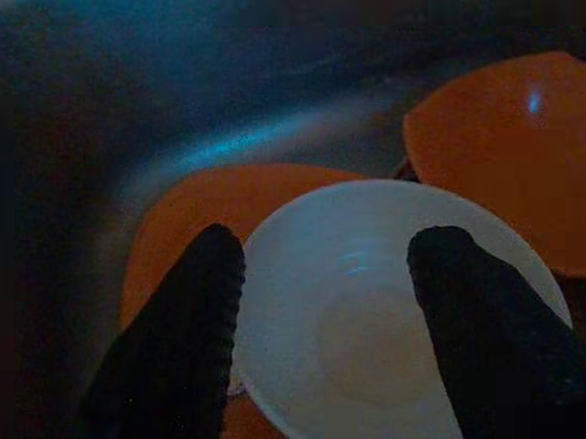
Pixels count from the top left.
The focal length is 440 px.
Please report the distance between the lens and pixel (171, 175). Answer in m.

0.328m

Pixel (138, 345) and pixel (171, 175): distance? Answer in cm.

27.5cm

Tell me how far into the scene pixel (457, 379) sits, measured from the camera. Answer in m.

0.080m

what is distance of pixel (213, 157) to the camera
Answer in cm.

33.8cm

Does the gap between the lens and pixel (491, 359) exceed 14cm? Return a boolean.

false

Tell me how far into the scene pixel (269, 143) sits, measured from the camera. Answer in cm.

34.7cm

